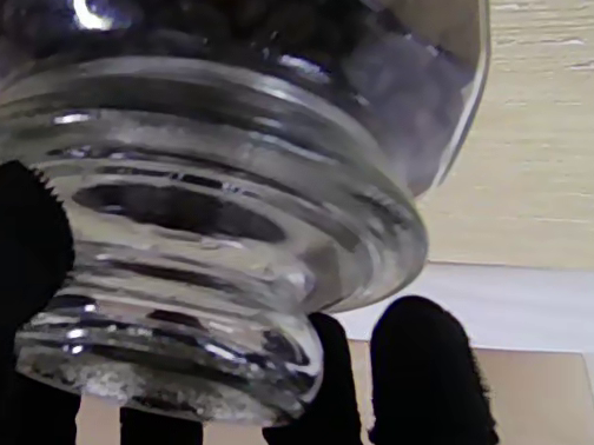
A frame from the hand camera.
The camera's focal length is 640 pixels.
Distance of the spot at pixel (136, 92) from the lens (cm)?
10 centimeters

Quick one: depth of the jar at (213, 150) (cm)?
10 centimeters

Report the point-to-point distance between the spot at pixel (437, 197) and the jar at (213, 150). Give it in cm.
32 centimeters

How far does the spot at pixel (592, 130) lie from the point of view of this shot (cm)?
34 centimeters

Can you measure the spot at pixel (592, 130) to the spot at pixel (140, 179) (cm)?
29 centimeters

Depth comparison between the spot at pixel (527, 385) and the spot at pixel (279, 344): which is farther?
the spot at pixel (527, 385)

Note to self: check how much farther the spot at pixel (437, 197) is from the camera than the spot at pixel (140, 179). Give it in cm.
30 centimeters

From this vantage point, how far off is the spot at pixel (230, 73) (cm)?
10 centimeters

